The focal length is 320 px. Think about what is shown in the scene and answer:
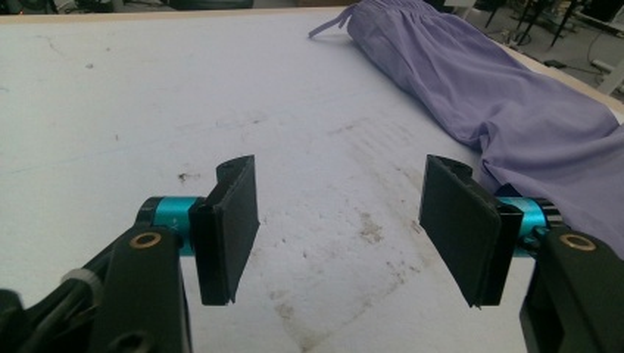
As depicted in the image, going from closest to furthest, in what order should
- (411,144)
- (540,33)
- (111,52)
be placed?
(411,144) → (111,52) → (540,33)

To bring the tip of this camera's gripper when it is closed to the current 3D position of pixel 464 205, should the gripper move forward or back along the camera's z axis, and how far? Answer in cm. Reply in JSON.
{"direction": "back", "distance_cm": 2.9}

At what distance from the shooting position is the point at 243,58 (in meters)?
0.32

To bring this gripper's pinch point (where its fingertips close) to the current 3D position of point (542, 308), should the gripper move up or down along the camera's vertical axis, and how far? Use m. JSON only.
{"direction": "down", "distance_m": 0.021}

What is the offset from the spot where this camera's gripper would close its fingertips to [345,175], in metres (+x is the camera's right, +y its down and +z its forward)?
(0.013, -0.008, 0.106)

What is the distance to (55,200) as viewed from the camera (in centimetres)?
16.7

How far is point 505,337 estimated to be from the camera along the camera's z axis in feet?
0.51

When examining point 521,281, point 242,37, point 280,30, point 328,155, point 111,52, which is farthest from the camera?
point 280,30

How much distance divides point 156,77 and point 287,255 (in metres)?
0.20

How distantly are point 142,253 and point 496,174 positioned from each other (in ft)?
0.80

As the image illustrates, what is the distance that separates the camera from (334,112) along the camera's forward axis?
0.27m

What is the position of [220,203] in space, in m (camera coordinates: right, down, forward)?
(-0.022, 0.007, 0.076)

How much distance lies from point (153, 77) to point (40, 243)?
165mm

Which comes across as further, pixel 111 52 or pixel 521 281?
pixel 111 52

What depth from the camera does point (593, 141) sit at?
0.972ft

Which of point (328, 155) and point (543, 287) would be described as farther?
point (328, 155)

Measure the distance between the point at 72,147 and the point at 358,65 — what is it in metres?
0.27

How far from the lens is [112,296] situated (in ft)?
0.17

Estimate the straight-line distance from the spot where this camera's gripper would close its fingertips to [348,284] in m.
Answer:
0.07

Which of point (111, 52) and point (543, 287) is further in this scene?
point (111, 52)

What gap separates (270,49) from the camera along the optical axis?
34.3 cm

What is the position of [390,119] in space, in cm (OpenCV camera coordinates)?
(6.9, -5.0, 28.2)

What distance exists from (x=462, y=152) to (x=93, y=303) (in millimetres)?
268

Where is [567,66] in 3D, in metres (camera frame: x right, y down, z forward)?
(1.985, -0.851, 2.464)

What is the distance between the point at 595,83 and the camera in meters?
2.30

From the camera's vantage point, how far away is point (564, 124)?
31.3 centimetres

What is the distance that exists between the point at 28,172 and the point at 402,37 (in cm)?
32.7
